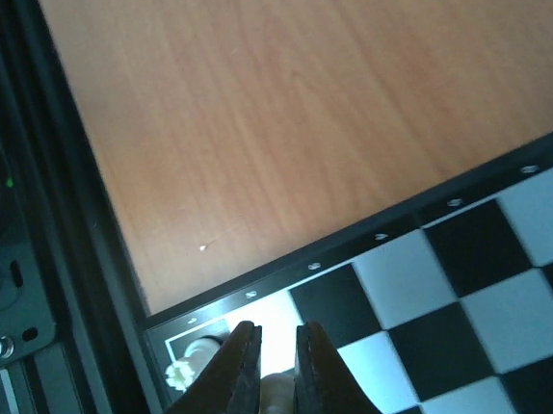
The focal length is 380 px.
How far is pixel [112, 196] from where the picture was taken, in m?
0.211
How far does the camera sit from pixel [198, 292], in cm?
19.4
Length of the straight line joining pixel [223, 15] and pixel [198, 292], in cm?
14.9
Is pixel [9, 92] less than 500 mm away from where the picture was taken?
Yes.
